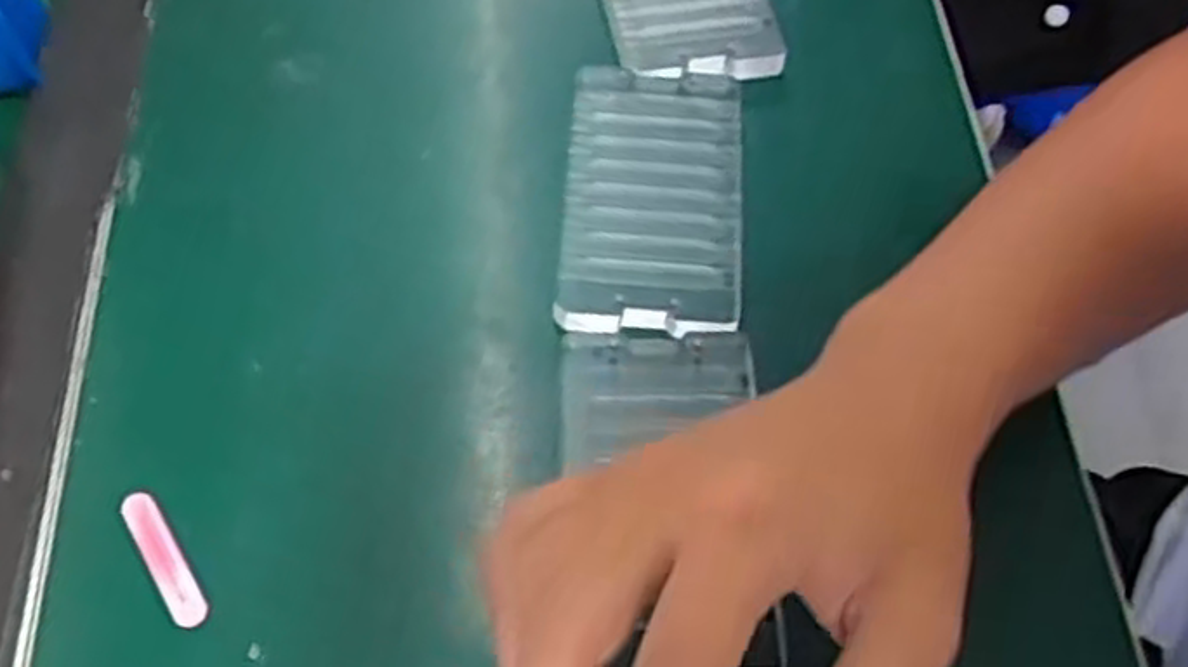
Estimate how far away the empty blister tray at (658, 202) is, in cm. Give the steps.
Opposite edges: (612, 66), (612, 334)
Real span ~ 10.4 cm
Apparent span = 334 - 66 = 268 px
Focal length ~ 1190 px
Depth = focal length * real span / apparent span = 1190 * 10.4 / 268 = 46.2 cm
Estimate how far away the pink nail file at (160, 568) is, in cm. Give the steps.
Opposite edges: (130, 493), (197, 627)
Real span ~ 4.9 cm
Apparent span = sqrt((197 - 130)**2 + (627 - 493)**2) = 150 px
Depth = focal length * real span / apparent span = 1190 * 4.9 / 150 = 38.9 cm
